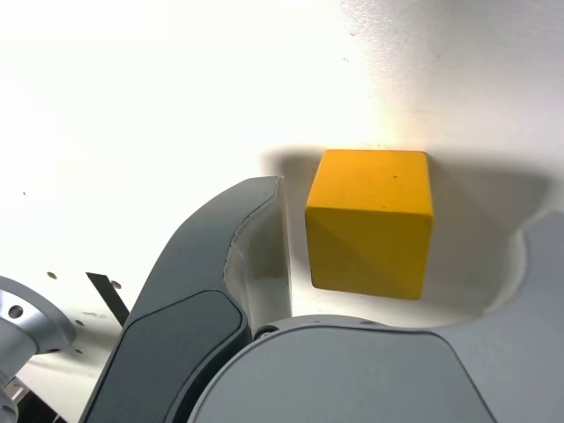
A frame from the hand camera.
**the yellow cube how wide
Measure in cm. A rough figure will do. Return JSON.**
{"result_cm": 4}

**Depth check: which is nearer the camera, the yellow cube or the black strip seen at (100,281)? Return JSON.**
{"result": "yellow cube"}

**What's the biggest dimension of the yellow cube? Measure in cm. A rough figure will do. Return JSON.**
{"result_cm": 5}

